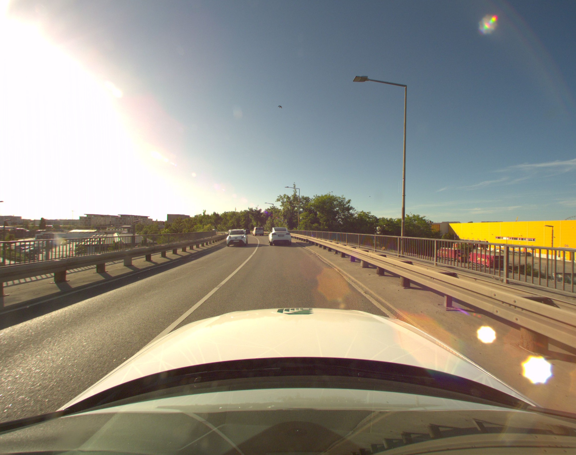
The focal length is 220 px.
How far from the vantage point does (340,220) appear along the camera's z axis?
1685 inches

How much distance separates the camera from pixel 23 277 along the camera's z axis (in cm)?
498

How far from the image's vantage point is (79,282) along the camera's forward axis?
6.21m

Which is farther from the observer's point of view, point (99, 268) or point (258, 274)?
point (99, 268)

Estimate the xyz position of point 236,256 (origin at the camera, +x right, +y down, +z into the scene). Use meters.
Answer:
(-3.17, 1.68, 12.34)

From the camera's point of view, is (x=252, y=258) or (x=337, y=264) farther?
(x=252, y=258)

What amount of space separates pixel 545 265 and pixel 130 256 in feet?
40.6

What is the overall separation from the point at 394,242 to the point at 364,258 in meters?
4.90

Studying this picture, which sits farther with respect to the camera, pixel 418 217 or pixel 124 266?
pixel 418 217

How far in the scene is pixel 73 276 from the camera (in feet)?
22.1

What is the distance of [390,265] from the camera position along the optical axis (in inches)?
206

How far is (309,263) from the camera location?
9.22 meters

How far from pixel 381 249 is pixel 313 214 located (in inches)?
1179

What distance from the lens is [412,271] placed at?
4.38 m

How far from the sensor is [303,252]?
43.9 feet

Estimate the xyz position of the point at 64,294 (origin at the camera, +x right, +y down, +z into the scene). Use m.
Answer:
(-5.54, 1.64, 5.26)

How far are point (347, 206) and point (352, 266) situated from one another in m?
34.7

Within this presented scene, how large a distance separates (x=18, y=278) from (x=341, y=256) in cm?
1018

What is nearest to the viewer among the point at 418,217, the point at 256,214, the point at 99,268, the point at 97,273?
the point at 97,273

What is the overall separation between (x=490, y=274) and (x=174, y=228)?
3470 inches

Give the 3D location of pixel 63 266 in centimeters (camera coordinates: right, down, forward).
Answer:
(-628, 109, 593)

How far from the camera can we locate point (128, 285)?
613 centimetres

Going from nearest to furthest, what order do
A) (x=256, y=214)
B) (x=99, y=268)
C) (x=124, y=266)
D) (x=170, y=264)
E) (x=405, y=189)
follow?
(x=99, y=268) → (x=124, y=266) → (x=170, y=264) → (x=405, y=189) → (x=256, y=214)
